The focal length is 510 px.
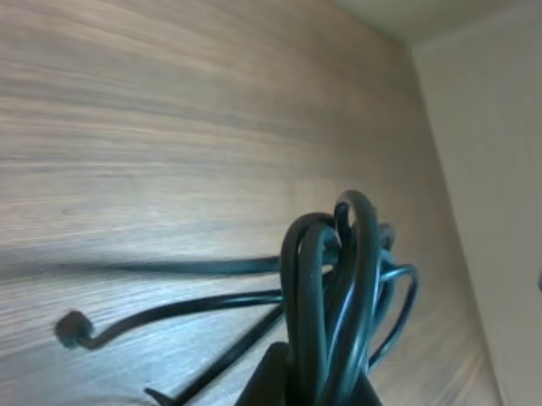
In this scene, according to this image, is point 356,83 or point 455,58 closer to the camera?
point 356,83

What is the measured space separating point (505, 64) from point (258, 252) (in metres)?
0.728

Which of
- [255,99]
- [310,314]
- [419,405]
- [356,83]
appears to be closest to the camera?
[310,314]

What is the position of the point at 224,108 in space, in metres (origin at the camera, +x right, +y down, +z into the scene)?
(-0.044, -0.092, 0.494)

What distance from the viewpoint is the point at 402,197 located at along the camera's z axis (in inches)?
31.35

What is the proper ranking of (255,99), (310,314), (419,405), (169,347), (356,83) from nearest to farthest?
(310,314), (169,347), (255,99), (419,405), (356,83)

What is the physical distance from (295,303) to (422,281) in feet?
2.409

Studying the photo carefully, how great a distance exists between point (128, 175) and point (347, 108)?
16.17 inches

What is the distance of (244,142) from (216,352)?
0.202 m

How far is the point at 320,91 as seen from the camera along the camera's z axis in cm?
66.6

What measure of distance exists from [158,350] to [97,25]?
0.249 meters

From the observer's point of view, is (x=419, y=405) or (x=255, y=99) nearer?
(x=255, y=99)

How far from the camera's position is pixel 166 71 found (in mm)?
444

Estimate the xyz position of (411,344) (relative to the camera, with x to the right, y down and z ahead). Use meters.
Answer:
(0.196, 0.196, 0.696)

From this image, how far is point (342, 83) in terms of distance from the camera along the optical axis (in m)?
0.728

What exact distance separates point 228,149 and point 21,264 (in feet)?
0.733

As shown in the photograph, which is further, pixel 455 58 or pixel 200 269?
pixel 455 58

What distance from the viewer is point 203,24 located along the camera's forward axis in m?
0.502

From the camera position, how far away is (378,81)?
84.4 cm

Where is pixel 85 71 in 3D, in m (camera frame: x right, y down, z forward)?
(-0.135, -0.096, 0.378)

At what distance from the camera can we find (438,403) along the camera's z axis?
0.719 meters

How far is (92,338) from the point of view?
333mm

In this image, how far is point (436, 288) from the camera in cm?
82.5
